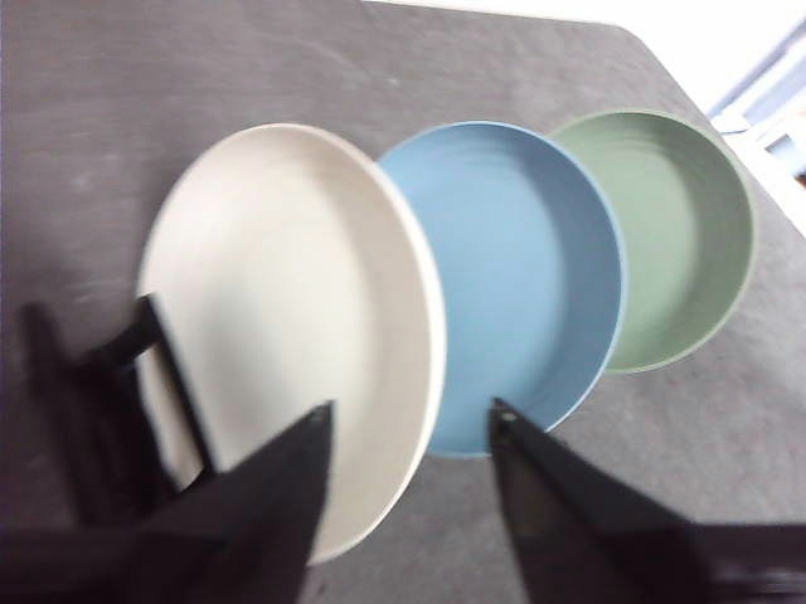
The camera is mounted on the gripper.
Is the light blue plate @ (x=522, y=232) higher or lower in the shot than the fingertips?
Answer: higher
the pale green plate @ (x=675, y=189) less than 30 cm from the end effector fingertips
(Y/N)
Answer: N
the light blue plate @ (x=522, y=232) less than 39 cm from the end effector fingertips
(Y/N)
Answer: Y
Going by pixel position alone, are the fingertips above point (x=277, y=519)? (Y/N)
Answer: Y
